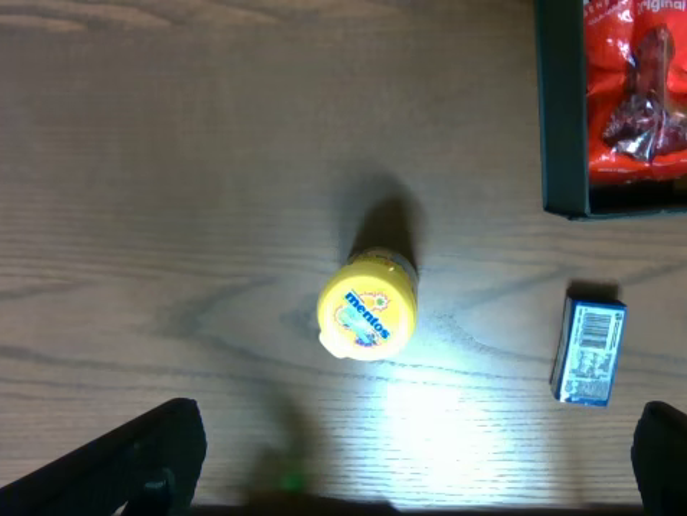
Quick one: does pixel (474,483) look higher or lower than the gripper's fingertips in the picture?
lower
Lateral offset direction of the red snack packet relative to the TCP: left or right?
right
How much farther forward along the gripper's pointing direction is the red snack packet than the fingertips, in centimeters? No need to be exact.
21 centimetres
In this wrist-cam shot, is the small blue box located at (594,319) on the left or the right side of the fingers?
right
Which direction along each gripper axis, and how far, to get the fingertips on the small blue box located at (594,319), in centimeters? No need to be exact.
13 centimetres to the right, then 11 centimetres down, then 21 centimetres forward
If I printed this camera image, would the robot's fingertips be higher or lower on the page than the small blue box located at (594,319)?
lower
